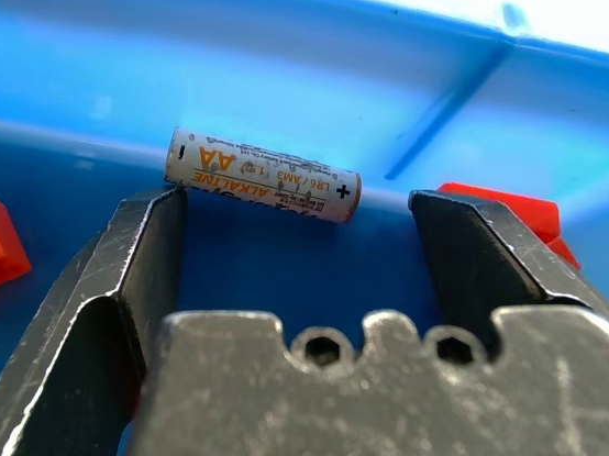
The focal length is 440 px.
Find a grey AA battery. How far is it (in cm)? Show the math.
Pixel: (262, 174)
Opposite edges: (168, 153), (358, 200)
Apparent size = √((358 − 168)² + (200 − 153)²) = 196 px
Real size ≈ 4.6 cm
Distance from the camera = focal length × real size ÷ apparent size = 440 × 4.6 ÷ 196 = 10.3 cm
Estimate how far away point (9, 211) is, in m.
0.098
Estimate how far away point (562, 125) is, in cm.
8.5
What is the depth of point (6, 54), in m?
0.086
